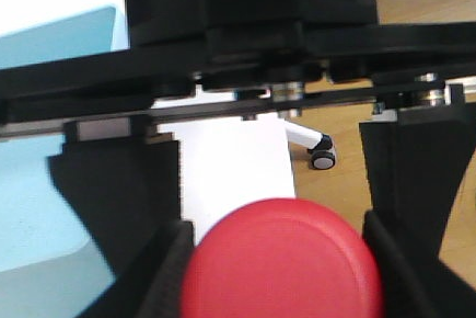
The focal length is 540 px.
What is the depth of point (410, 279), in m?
0.084
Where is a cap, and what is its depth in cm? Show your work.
Position in the image: (282, 301)
Edges: (182, 288), (380, 288)
Size in the image = 380 - 182 = 198 px
Real size: about 3.3 cm
Distance = focal length * real size / size in the image = 540 * 3.3 / 198 = 9.0 cm
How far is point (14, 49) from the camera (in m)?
0.513
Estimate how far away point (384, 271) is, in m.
0.096
